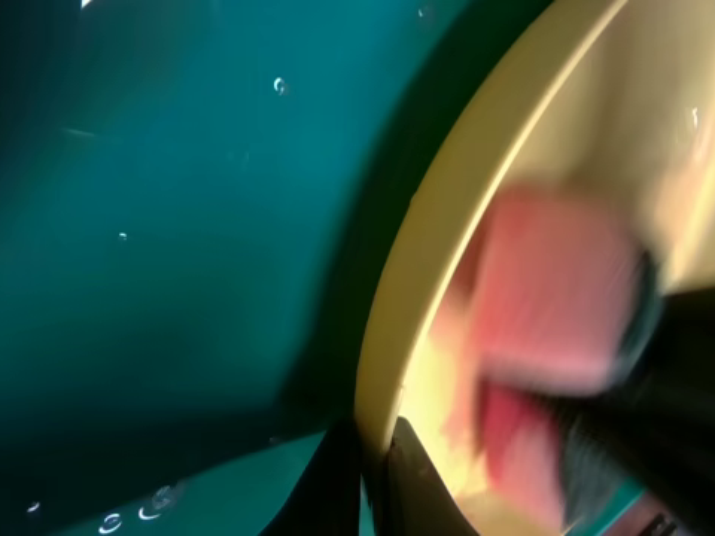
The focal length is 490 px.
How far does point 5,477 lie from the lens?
65mm

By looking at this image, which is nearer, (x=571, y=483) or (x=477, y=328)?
(x=477, y=328)

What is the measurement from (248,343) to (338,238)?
2.3 cm

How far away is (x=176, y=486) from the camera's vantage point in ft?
0.273

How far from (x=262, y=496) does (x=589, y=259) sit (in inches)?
3.10

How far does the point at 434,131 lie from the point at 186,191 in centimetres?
4.3

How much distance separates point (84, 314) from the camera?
0.063m

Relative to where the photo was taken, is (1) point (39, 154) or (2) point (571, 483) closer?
(1) point (39, 154)

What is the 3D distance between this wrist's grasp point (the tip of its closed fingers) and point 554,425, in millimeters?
48

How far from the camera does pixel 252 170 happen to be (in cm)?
6.8

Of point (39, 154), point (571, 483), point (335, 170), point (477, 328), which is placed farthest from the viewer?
point (571, 483)

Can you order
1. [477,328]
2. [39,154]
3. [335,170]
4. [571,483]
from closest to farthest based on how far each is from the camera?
[39,154], [335,170], [477,328], [571,483]

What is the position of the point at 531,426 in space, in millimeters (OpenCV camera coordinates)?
(42, 38, 115)

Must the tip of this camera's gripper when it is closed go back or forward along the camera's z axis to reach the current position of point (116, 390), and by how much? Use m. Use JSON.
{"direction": "back", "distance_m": 0.025}

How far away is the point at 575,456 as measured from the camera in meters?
0.115

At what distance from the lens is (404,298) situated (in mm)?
83

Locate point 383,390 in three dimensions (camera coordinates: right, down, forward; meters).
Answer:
(0.005, 0.021, 0.084)

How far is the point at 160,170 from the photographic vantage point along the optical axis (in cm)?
6.1

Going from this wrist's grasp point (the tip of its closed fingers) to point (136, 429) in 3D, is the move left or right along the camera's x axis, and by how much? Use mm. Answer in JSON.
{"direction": "left", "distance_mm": 35}

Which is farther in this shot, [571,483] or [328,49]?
[571,483]

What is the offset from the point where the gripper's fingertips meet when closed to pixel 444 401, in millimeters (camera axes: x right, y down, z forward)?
(19, -3, 18)

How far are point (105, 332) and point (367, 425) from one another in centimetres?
4.6

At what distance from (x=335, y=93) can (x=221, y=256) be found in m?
0.029

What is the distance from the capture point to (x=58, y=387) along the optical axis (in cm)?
6.5

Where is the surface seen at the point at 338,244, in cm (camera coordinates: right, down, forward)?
(-0.3, -0.4, 8.2)

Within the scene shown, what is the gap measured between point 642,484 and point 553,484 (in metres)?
0.025

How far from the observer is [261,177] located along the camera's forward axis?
0.227ft
